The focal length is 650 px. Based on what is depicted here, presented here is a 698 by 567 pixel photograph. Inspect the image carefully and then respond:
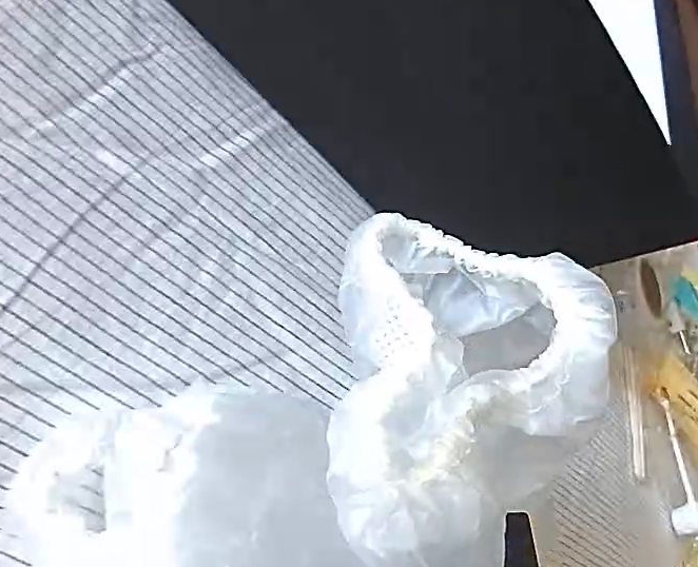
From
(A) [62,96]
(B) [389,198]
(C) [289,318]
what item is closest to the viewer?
(A) [62,96]

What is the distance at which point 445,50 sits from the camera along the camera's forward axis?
18.3 centimetres

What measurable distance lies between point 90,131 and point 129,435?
3.23 inches

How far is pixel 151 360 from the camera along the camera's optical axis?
164mm

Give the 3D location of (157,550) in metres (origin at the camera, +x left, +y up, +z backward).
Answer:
(0.048, -0.061, -0.142)

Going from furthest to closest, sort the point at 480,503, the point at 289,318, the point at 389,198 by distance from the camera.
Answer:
1. the point at 389,198
2. the point at 289,318
3. the point at 480,503

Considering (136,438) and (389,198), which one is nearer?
(136,438)

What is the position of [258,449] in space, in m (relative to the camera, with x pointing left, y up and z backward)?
(0.025, -0.043, -0.168)

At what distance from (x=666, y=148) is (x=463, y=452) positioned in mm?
134

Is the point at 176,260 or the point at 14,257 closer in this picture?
the point at 14,257

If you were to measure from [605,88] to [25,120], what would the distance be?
160 millimetres

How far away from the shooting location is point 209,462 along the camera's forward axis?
157 mm

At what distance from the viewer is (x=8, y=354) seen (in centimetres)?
13.6

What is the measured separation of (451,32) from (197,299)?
0.104m

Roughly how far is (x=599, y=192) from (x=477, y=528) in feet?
0.474

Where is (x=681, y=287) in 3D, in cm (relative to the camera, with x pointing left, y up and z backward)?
(-28.6, 0.2, -51.4)

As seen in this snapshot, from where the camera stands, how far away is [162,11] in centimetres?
19.5

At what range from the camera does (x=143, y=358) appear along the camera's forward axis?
163mm

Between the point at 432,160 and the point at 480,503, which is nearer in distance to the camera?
the point at 480,503

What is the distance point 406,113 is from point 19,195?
0.120m

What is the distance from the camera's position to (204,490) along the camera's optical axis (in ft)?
0.504

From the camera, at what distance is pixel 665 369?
46.0cm

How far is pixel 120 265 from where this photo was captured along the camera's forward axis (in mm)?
165
